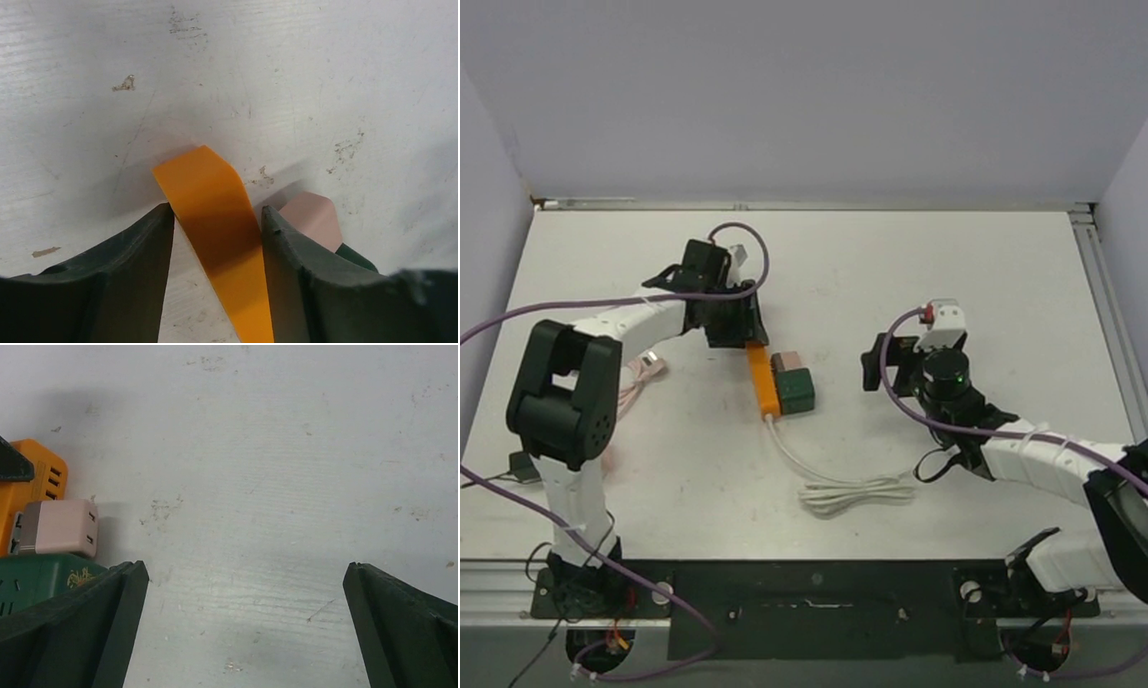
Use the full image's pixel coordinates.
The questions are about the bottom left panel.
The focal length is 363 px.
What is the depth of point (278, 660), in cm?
22.2
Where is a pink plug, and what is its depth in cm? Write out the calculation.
Position in the image: (59, 527)
Edges: (21, 524), (97, 529)
Size in pixels = sqrt((97 - 21)^2 + (529 - 524)^2) = 76 px
True size: about 5.1 cm
Distance = focal length * true size / size in pixels = 363 * 5.1 / 76 = 24.4 cm
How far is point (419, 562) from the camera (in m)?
0.22
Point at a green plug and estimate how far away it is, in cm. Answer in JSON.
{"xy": [34, 584], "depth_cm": 21.5}
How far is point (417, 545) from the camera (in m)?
0.23
